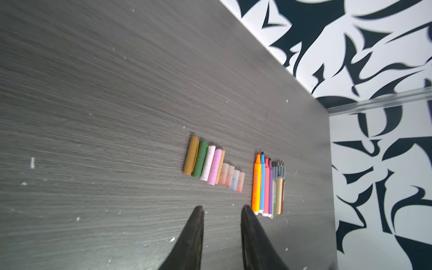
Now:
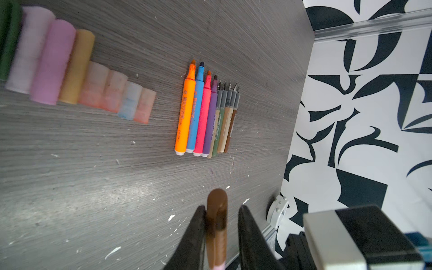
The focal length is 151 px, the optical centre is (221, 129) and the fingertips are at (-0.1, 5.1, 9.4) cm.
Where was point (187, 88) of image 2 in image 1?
[257, 168]
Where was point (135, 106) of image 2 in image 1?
[236, 182]
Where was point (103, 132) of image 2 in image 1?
[222, 198]
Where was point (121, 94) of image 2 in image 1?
[232, 176]
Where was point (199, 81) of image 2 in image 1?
[263, 163]
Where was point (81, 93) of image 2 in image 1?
[219, 178]
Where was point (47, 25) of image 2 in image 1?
[214, 152]
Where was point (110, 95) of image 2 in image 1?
[228, 178]
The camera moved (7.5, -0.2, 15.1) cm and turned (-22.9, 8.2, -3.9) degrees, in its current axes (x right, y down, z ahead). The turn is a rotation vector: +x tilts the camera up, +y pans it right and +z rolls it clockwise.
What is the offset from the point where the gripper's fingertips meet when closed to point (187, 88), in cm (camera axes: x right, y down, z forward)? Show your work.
Same point in image 1: (257, 168)
Lens distortion: small
Corrected for the turn = (257, 168) rotated by (22.9, -8.2, 3.9) degrees = (233, 108)
Disparity in x = 233 - 187 = 46 px
Pixels from centre = 233 - 221 = 12 px
Depth = (focal length * move right - pixels from centre * move ahead) / disparity = (151 * 7.5 - 12 * 15.1) / 46 = (1132.5 - 181.2) / 46 = 951.3 / 46 = 20.7 cm
Right of the camera ≈ -4.6 cm
Down from the camera ≈ -5.2 cm
From the fingertips = (right, down, depth) - fingertips = (-4.6, -5.2, 20.7) - (-0.1, 5.1, 9.4) = (-4.5, -10.3, 11.3) cm
Would the fingertips close on that exact spot? no
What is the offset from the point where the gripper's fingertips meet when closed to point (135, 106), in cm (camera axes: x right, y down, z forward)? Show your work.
Same point in image 1: (236, 182)
Lens distortion: small
Corrected for the turn = (236, 182) rotated by (22.9, -8.2, 3.9) degrees = (212, 120)
Disparity in x = 212 - 135 = 77 px
Pixels from centre = 212 - 221 = -9 px
Depth = (focal length * move right - pixels from centre * move ahead) / disparity = (151 * 7.5 - (-9) * 15.1) / 77 = (1132.5 - (-135.9)) / 77 = 1268.4 / 77 = 16.5 cm
Right of the camera ≈ -9.5 cm
Down from the camera ≈ -2.3 cm
From the fingertips = (right, down, depth) - fingertips = (-9.5, -2.3, 16.5) - (-0.1, 5.1, 9.4) = (-9.4, -7.4, 7.1) cm
Would the fingertips close on that exact spot? no
